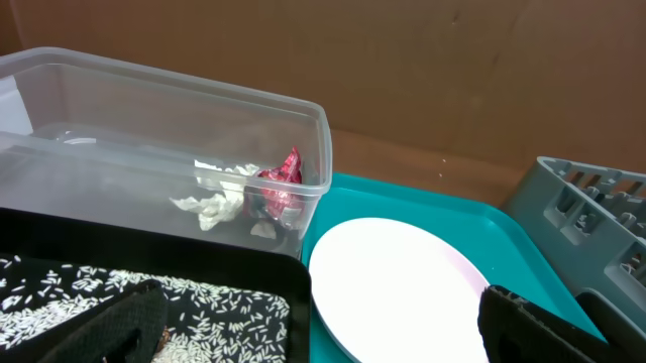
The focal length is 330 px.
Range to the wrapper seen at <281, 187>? 25 centimeters
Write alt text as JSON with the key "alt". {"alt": "A clear plastic bin with crumpled scraps, a black tray of white grains, a teal tray with a round white plate, and a grey slotted rack."}
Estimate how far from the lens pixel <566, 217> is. 41 centimeters
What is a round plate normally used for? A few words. Serving or holding food
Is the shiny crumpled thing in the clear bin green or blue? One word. Red
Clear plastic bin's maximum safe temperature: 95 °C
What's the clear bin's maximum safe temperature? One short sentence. The clear bin's maximum safe temperature is 95 °C.
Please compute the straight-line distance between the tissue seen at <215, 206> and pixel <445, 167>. 46 centimeters
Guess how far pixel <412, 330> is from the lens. 28 centimeters
